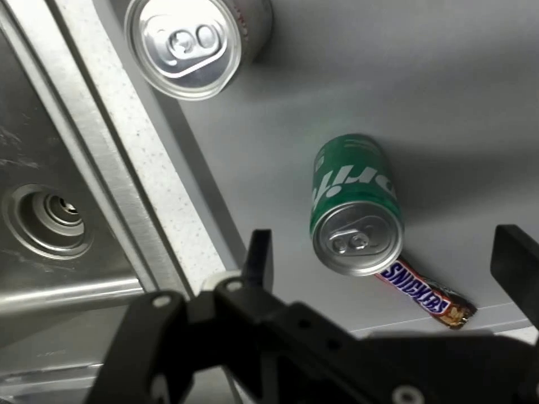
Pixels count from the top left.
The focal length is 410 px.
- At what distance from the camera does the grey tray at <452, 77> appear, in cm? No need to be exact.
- 29 cm
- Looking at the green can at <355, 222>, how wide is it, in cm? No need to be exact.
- 5 cm
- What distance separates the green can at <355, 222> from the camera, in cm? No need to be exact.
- 23 cm
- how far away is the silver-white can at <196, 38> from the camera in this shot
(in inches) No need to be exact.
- 7 in
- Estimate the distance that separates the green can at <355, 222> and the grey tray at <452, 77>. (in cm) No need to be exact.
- 14 cm
